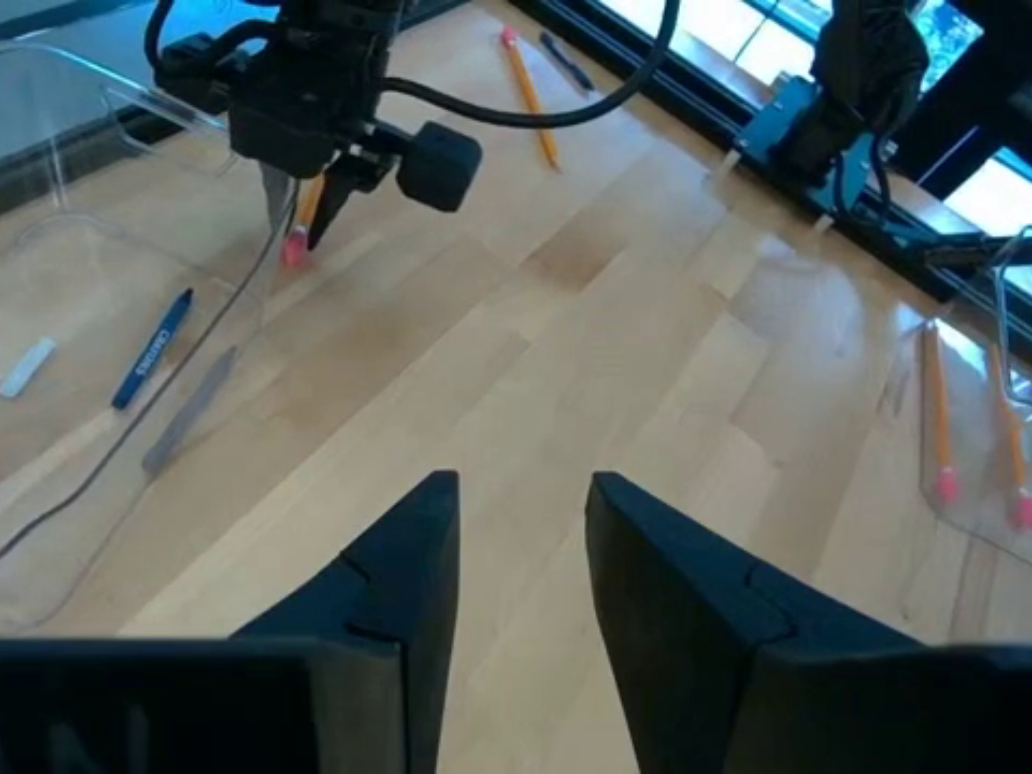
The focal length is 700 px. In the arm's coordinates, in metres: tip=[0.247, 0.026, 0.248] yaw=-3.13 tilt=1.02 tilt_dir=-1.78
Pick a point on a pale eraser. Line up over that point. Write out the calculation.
Pale eraser: at (37, 353)
Spot straight below the gripper: (293, 760)
Gap right in the image ≈ -0.163 m
Gap up in the image ≈ 0.189 m
Image right, in the arm's axes = (cos(yaw), sin(yaw)) = (cos(-3.13), sin(-3.13)) = (-1.000, -0.012)
Image up, in the arm's axes = (-sin(yaw), cos(yaw)) = (0.012, -1.000)
Move = gap right * image right + gap up * image up = -0.163 * (-1.000, -0.012) + 0.189 * (0.012, -1.000) = (0.165, -0.187) m
Goal = tip + move = (0.247, 0.026) + (0.165, -0.187) = (0.412, -0.161) m
Length of the move = sqrt(0.165^2 + (-0.187)^2) = 0.249 m
Lined up already (within 0.02 m)? 0.249 >= 0.02, so no
